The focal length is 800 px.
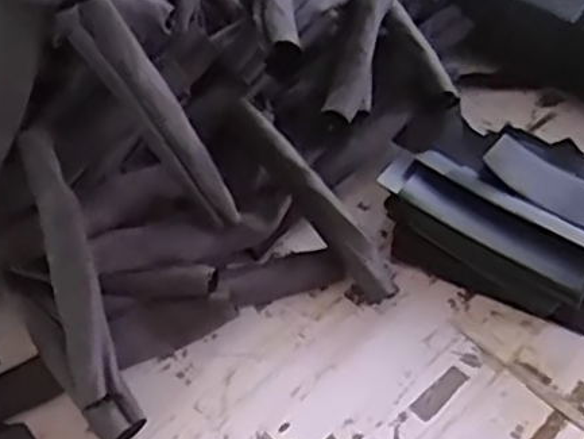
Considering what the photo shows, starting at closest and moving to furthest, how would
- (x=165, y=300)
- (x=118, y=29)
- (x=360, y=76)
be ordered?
(x=118, y=29) < (x=165, y=300) < (x=360, y=76)

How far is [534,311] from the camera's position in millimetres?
612

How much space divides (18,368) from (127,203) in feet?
0.482

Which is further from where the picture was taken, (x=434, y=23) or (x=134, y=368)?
(x=434, y=23)

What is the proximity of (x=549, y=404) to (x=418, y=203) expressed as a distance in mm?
177

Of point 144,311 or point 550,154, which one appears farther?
point 550,154

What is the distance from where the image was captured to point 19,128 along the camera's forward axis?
0.530 metres

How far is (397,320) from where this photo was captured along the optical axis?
61.4cm

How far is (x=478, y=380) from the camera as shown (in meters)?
0.580

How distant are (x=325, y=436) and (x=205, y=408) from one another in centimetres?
8.7

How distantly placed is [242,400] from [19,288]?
182 mm

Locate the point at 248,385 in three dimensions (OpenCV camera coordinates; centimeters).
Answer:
(-3.1, 12.0, 56.7)

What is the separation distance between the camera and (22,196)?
0.551 m

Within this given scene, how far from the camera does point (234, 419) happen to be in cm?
55.1

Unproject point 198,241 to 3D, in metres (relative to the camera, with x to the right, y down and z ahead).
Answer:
(-0.068, 0.016, 0.580)

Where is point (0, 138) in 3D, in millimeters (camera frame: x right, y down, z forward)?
(-191, -52, 525)

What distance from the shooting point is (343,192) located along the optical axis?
69.0cm

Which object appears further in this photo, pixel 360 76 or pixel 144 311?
pixel 360 76

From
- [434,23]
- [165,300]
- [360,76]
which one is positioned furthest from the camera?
[434,23]

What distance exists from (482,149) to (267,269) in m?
0.238

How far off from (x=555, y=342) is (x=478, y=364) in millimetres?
66

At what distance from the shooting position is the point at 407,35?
2.291ft

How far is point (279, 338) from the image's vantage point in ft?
1.946
